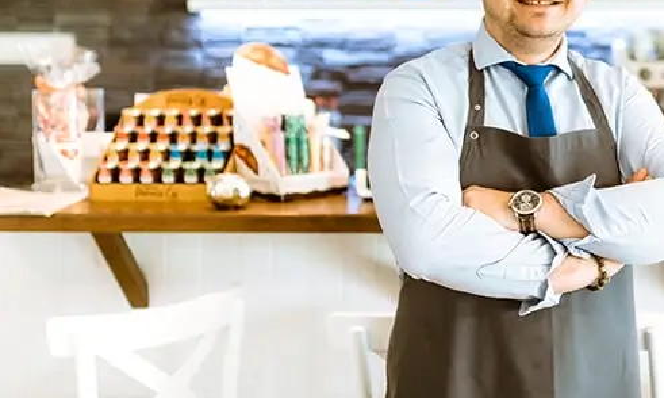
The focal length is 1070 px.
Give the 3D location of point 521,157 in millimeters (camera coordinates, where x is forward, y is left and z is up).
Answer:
(1788, -321, 69)

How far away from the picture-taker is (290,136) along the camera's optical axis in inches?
105

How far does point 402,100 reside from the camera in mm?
1753

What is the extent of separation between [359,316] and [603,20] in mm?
3515

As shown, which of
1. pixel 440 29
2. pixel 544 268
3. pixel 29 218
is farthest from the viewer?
pixel 440 29

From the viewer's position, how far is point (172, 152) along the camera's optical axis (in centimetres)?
267

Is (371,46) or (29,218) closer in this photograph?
(29,218)

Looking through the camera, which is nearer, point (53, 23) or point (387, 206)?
point (387, 206)

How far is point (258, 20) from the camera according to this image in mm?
5358

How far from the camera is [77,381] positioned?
2.03 metres

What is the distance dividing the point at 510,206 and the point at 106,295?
137 cm

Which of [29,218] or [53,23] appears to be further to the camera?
[53,23]

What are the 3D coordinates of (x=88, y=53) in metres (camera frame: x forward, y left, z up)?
(2.89, 0.64, 0.39)

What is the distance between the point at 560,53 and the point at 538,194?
0.90ft

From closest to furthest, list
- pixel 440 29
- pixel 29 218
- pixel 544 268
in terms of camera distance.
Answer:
1. pixel 544 268
2. pixel 29 218
3. pixel 440 29

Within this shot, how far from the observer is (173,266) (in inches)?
108

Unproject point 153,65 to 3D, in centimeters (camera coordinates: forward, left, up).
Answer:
(548, 89, 67)

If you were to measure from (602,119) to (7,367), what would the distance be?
1.69 metres

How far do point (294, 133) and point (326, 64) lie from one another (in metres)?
2.76

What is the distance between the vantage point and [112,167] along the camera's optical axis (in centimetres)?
271

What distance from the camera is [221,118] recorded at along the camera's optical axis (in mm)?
2750

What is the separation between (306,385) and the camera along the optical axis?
8.85 ft

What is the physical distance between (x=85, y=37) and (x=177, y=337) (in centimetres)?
369
